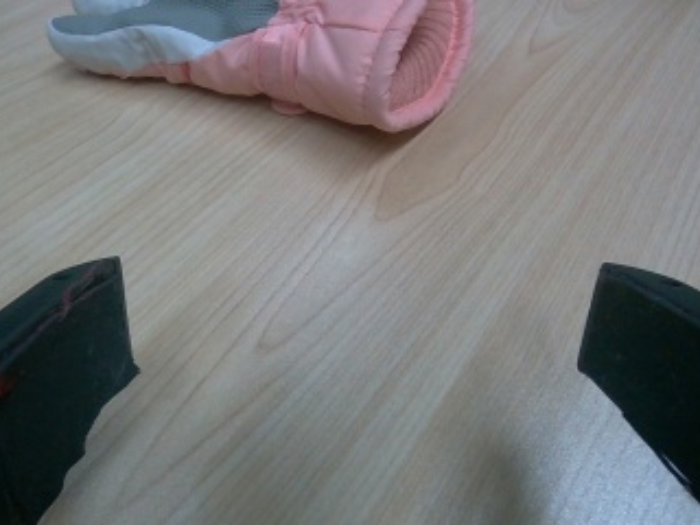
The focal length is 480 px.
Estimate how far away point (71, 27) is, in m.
0.223
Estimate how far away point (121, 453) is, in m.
0.116
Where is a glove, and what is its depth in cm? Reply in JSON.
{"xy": [357, 60], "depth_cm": 15.9}
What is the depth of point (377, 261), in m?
0.148
